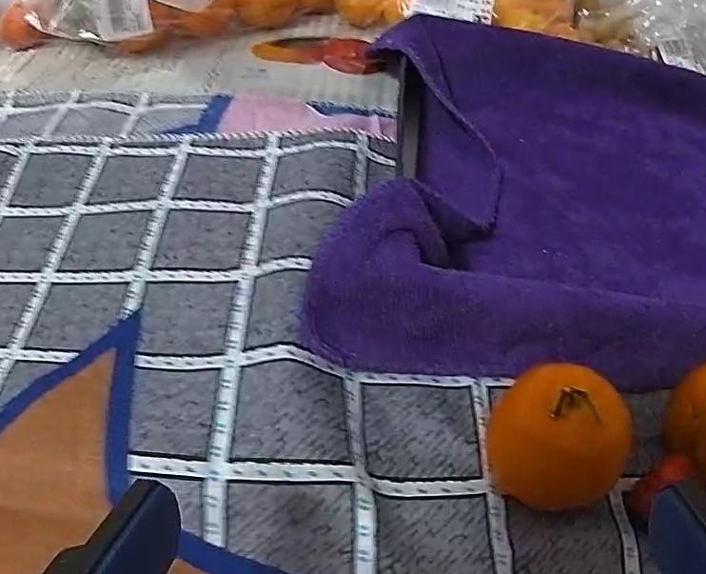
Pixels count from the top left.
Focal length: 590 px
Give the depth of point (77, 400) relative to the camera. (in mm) 171 mm
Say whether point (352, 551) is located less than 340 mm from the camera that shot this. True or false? true
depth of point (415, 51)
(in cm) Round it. 27 cm
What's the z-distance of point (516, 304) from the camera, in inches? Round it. 7 in
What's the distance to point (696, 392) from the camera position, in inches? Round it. 6 in
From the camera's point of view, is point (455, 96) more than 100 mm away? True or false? true
